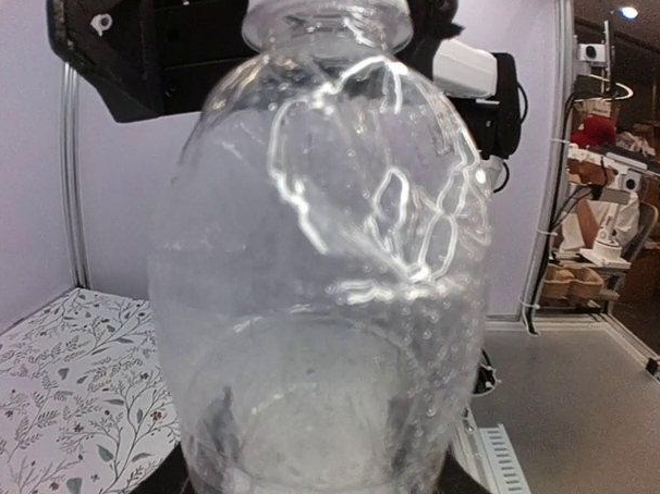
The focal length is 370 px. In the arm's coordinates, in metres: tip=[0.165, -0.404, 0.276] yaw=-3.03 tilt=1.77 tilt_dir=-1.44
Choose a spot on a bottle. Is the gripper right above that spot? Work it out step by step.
Bottle: pixel (305, 282)
Going straight down, the gripper lands: below the image
Gap right in the image ≈ -0.003 m
Gap up in the image ≈ -0.028 m (as if seen from straight overhead; perspective puts the point's pixel above the landing spot)
Image right, in the arm's axes = (cos(yaw), sin(yaw)) = (cos(-3.03), sin(-3.03)) = (-0.994, -0.111)
Image up, in the arm's axes = (-sin(yaw), cos(yaw)) = (0.111, -0.994)
Move = gap right × image right + gap up × image up = -0.003 × (-0.994, -0.111) + (-0.028) × (0.111, -0.994) = (0.000, 0.028) m
Target = tip + move = (0.165, -0.404) + (0.000, 0.028) = (0.165, -0.376) m
Distance to move = √(0.000² + 0.028²) = 0.028 m
Lined up (within 0.02 m)? 0.028 ≥ 0.02, so no
